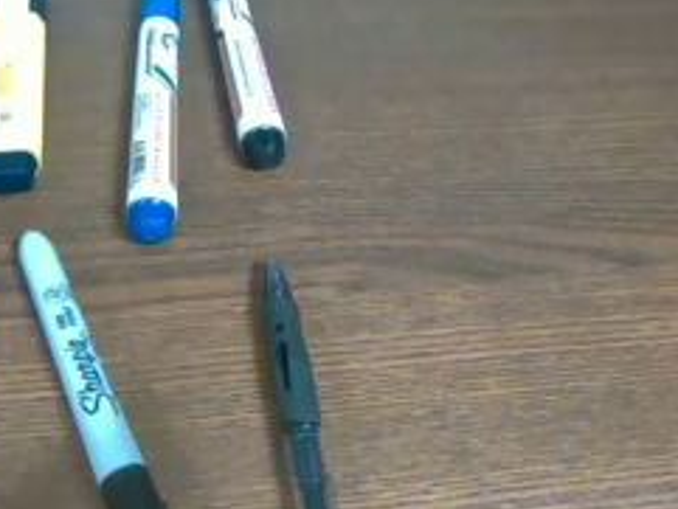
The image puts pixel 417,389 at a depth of 266 millimetres.
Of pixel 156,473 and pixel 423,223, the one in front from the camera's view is pixel 156,473.
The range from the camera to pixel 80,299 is 273 millimetres.
